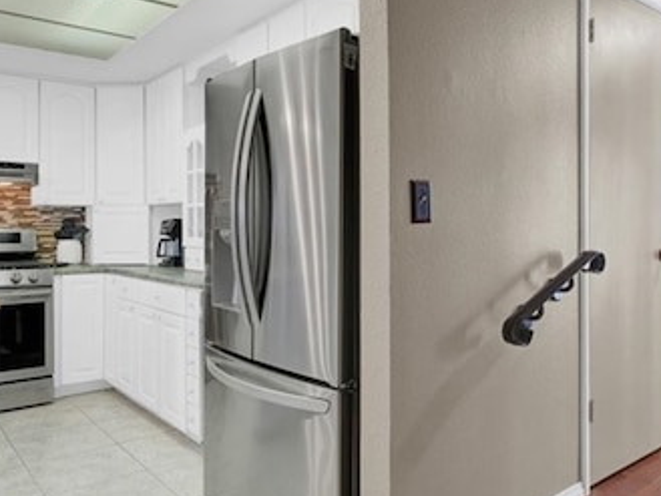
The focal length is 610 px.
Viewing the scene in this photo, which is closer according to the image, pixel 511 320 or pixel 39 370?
pixel 511 320

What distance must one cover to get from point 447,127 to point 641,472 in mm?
1881

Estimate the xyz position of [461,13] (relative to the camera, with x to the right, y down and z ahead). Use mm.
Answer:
(412, -733, 1891)

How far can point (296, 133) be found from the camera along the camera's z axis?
2.03 m

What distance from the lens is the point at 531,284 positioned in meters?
2.15

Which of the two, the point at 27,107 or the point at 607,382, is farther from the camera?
the point at 27,107

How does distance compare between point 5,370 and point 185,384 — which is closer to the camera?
point 185,384

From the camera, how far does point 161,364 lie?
148 inches

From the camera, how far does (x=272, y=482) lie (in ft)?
6.99

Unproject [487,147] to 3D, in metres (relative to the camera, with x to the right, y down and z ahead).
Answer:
(0.52, -0.33, 1.98)

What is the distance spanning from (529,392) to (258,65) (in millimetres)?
1538

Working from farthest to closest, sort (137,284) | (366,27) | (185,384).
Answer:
(137,284)
(185,384)
(366,27)

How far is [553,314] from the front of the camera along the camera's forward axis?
2.25m

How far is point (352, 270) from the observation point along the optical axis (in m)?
1.89

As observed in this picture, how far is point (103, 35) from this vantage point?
3.78m

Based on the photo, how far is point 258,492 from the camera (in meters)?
2.21

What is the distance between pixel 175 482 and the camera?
300 cm

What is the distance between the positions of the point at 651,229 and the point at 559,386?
1017 millimetres

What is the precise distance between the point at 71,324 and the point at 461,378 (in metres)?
3.55

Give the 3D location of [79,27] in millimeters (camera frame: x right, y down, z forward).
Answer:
(-1439, -1271, 3639)

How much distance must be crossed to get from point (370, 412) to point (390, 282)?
40cm

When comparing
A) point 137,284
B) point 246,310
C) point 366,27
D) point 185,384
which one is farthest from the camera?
point 137,284

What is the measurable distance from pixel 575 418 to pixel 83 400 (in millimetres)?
3526
